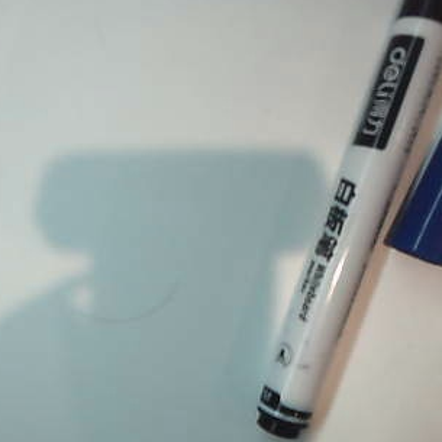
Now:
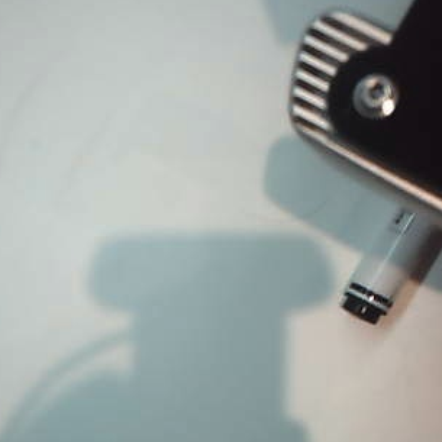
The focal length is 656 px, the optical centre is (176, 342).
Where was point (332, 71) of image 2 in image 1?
moved
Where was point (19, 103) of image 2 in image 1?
out of view
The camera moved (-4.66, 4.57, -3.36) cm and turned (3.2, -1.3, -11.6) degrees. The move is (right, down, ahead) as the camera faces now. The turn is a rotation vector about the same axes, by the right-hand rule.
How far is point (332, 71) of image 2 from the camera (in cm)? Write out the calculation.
Same point in image 1: it moved, so can't triangulate
Depth by eye ~ 11.1 cm
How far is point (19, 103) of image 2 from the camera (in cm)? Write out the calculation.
Same point in image 1: out of view, so can't triangulate
Depth by eye ~ 25.6 cm
